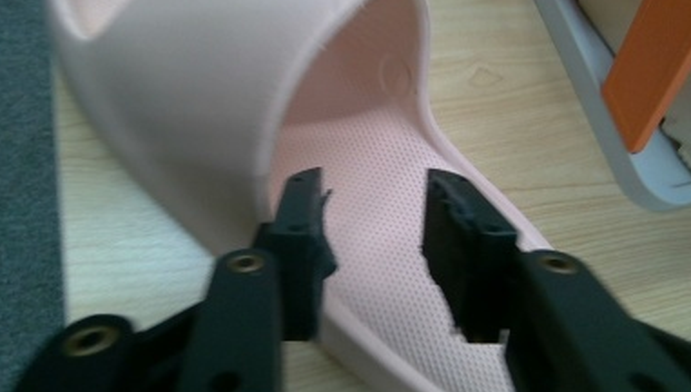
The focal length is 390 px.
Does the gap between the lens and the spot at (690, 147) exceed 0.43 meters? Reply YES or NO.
NO
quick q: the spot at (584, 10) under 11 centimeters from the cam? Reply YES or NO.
NO
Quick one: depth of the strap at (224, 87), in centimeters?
The camera is 10.7 centimeters from the strap at (224, 87).
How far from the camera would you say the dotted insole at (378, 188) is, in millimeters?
About 167 millimeters.
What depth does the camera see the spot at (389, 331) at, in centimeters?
It's about 14.3 centimeters away.
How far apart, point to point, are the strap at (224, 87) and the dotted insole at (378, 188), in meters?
I'd say 0.081 meters.
